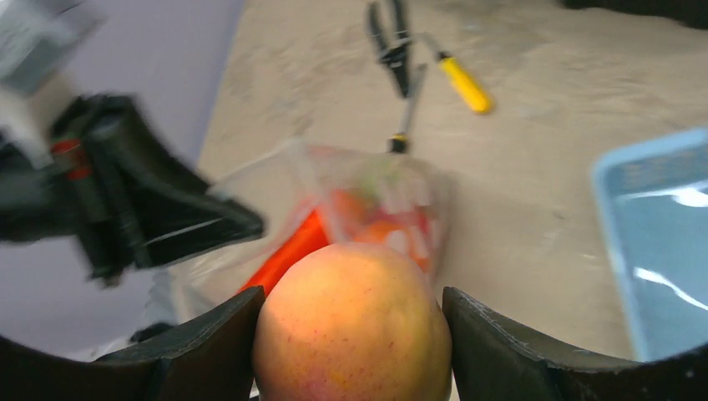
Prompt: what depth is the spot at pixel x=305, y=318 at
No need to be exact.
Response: 10 cm from the camera.

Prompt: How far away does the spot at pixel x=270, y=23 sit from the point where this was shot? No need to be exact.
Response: 68 cm.

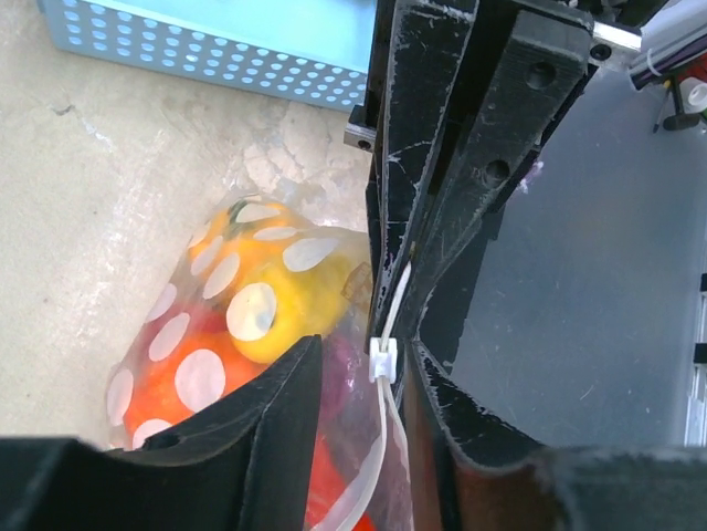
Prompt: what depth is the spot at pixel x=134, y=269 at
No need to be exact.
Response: 36 cm from the camera.

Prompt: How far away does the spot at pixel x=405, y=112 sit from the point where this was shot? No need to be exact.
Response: 14 cm.

